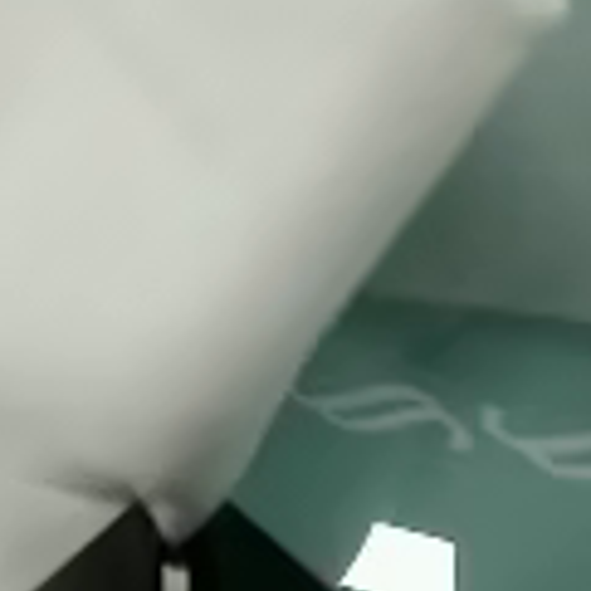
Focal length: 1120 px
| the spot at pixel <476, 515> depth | 185 millimeters |
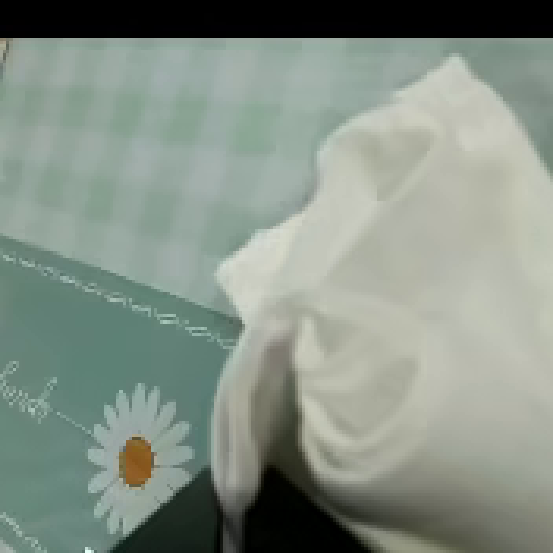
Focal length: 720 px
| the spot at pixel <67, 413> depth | 618 millimeters |
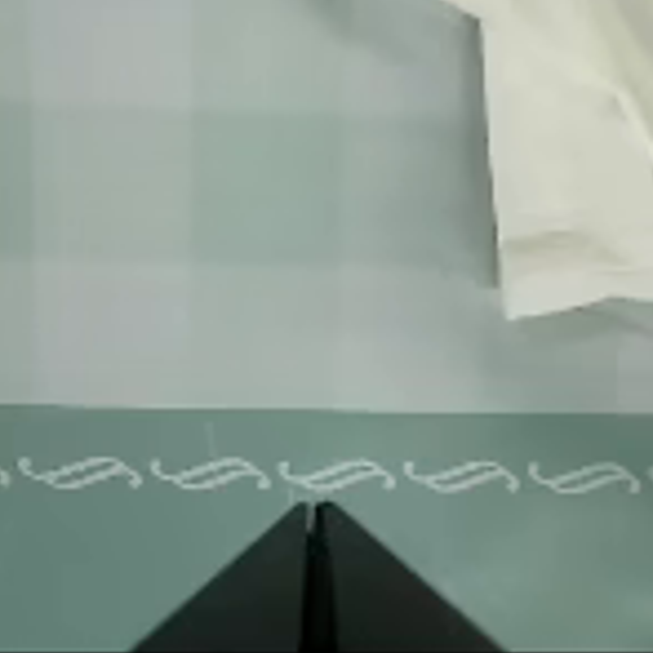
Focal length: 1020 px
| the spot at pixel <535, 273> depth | 285 millimeters |
